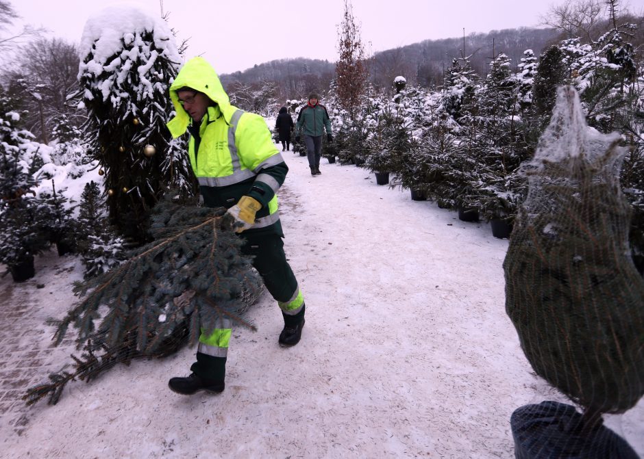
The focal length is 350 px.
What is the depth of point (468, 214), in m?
5.39
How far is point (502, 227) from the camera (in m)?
4.64
